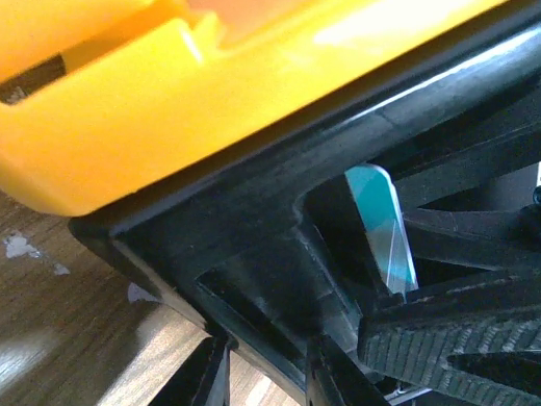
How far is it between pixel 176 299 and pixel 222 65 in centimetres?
3.8

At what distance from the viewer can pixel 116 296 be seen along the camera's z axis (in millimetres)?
91

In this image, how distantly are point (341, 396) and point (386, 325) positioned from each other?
0.58 inches

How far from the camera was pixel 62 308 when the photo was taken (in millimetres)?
80

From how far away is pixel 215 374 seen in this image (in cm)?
7.7

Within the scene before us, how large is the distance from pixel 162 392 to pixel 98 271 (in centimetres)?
3.3

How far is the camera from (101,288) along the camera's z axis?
0.287 ft

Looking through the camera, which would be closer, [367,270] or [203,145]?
[203,145]

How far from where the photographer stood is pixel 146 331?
0.099 meters

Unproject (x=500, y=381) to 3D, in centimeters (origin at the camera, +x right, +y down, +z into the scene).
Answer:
(4.4, 3.4, 7.6)

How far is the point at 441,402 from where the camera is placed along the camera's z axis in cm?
30.1

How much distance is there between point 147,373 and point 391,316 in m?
0.064

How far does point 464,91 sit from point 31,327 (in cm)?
8.1

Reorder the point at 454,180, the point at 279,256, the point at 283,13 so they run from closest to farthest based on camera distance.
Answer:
the point at 283,13 < the point at 279,256 < the point at 454,180

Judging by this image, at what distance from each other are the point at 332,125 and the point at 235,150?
0.44 inches

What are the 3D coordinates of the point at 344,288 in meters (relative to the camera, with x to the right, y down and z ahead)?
(0.015, 0.017, 0.081)

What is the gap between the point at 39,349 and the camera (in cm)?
7.6

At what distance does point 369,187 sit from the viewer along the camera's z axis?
0.071 metres

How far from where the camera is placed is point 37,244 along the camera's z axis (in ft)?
0.246

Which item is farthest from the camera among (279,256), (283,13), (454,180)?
(454,180)

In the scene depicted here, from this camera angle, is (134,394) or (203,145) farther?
(134,394)

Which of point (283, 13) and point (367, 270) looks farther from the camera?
point (367, 270)

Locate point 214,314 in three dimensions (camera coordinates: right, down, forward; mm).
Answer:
(-9, 19, 67)
